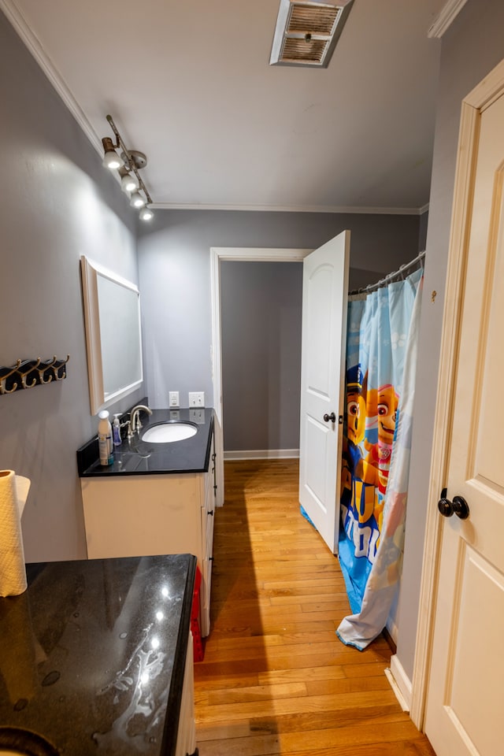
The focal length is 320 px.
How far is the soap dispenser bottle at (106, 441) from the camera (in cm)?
147.1
